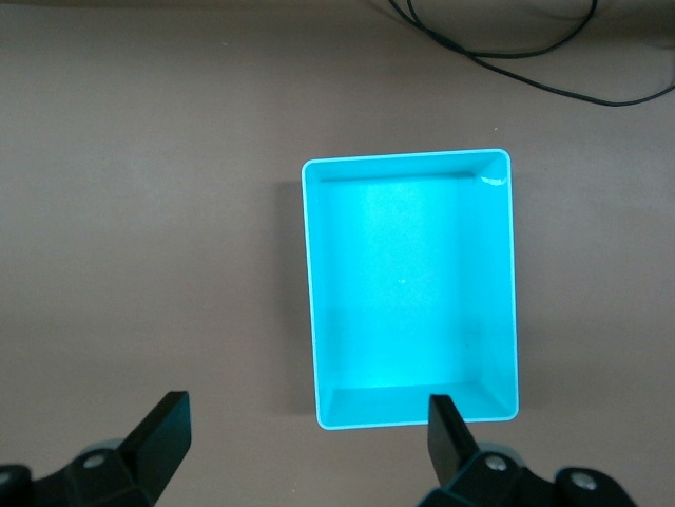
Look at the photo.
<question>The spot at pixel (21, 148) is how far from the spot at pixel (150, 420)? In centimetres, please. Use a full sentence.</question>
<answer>A straight line from the spot at pixel (150, 420) to the spot at pixel (21, 148) would be 62.8 centimetres long.</answer>
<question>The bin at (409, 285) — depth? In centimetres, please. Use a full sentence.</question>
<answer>The distance from the camera to the bin at (409, 285) is 57.1 centimetres.</answer>
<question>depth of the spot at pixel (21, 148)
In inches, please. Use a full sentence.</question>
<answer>The depth of the spot at pixel (21, 148) is 22.5 inches.</answer>
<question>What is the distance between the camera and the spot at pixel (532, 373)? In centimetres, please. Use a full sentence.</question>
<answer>The spot at pixel (532, 373) sits 57.7 centimetres from the camera.</answer>
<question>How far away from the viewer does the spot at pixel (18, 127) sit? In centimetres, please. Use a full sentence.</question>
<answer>The spot at pixel (18, 127) has a depth from the camera of 57.1 centimetres.</answer>
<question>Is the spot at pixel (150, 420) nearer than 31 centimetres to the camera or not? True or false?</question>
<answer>true</answer>
